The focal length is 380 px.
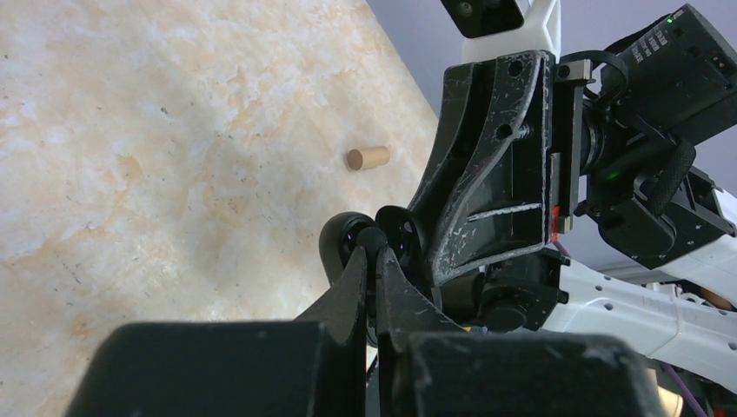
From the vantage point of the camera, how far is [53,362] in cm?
21.9

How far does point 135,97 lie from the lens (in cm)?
29.0

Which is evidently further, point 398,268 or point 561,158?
point 561,158

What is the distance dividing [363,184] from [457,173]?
26.2 centimetres

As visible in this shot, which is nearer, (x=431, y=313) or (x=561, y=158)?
(x=431, y=313)

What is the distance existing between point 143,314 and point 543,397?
0.29 m

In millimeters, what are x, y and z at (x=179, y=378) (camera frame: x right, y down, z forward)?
(-16, 14, 30)

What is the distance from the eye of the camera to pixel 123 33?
297mm

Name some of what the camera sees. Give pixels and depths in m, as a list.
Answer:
- black earbud [374,234]: 0.150 m

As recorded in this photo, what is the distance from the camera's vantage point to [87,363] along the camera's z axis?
22.9 centimetres

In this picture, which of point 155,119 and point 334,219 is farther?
point 155,119

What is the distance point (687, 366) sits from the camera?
0.34 m

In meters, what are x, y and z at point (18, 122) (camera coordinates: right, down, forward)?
(-0.227, -0.055, 0.237)

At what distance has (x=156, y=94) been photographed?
0.30 metres

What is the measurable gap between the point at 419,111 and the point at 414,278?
0.46m

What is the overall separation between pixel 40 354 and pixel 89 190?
0.10m

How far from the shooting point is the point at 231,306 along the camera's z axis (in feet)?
0.99

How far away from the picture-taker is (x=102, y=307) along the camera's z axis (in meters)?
0.24
